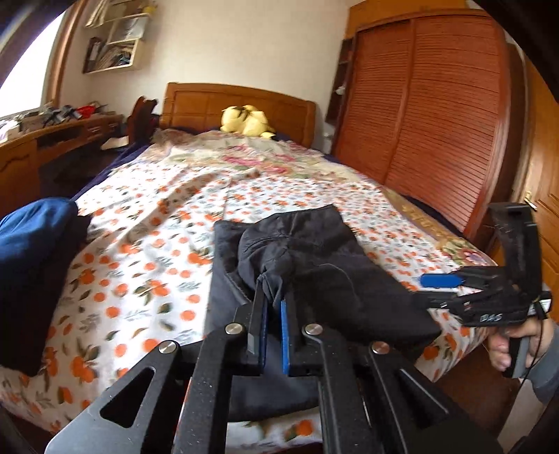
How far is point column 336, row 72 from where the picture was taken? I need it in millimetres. 1673
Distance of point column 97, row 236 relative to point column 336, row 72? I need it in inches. 93
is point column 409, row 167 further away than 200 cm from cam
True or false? false
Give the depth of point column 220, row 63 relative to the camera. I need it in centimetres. 141
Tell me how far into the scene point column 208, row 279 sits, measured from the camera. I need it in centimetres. 31
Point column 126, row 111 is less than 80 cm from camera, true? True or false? false
